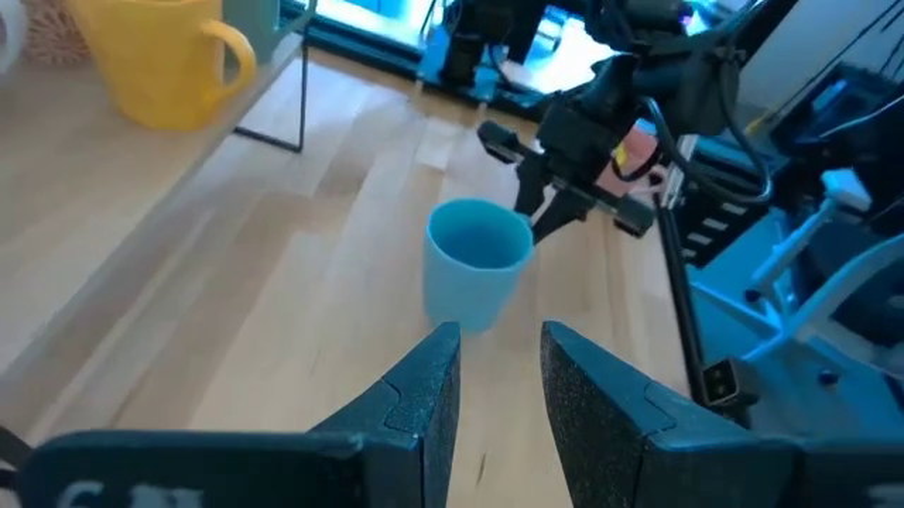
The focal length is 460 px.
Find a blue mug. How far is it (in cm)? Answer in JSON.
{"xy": [478, 239], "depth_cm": 45.5}
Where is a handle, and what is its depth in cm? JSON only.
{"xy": [215, 28], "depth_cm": 29.6}
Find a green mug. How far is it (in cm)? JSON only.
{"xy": [264, 30], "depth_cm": 38.7}
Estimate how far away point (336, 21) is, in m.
0.762
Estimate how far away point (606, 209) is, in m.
0.410
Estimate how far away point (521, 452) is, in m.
0.417
